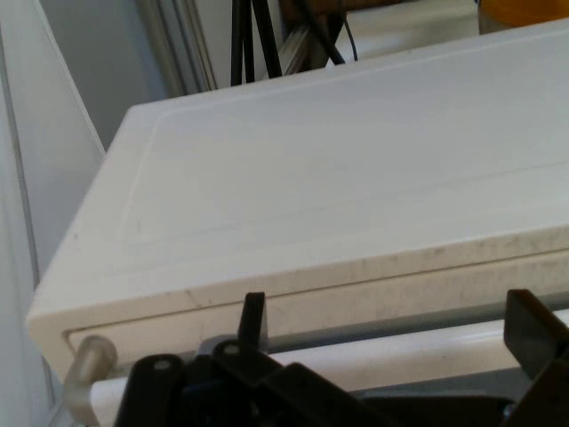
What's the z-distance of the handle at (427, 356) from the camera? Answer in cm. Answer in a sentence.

The handle at (427, 356) sits 26.0 centimeters from the camera.

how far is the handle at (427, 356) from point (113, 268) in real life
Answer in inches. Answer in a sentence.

Going straight from point (113, 268) to the handle at (427, 356) covers 7.7 inches.

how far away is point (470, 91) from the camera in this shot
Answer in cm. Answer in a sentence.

Relative to the camera, point (470, 91) sits at a depth of 44.9 centimeters.

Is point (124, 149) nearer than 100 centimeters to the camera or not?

yes

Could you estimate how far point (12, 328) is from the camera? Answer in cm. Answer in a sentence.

The camera is separated from point (12, 328) by 63.1 centimeters.

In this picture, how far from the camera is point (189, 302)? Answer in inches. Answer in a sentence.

Along the camera's viewing axis, point (189, 302) is 12.1 inches out.

